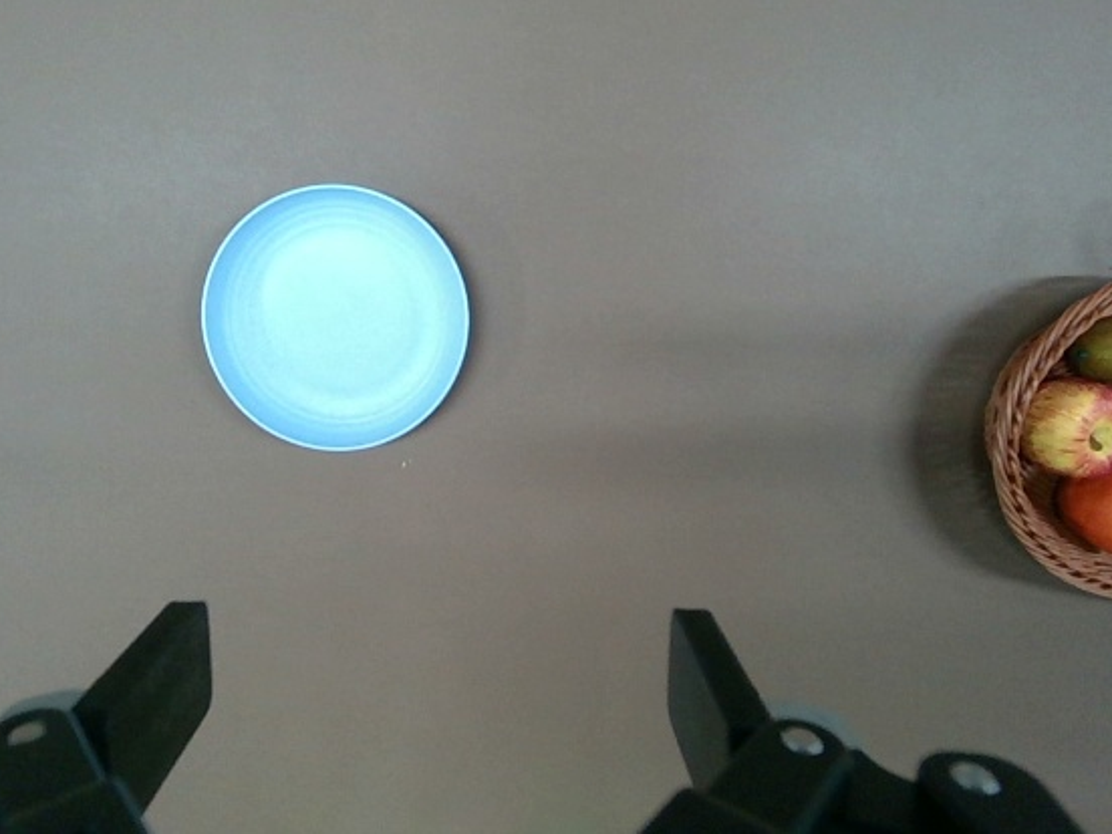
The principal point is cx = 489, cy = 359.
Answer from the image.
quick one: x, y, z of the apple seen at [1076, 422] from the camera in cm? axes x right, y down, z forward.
(40.4, 4.4, 53.3)

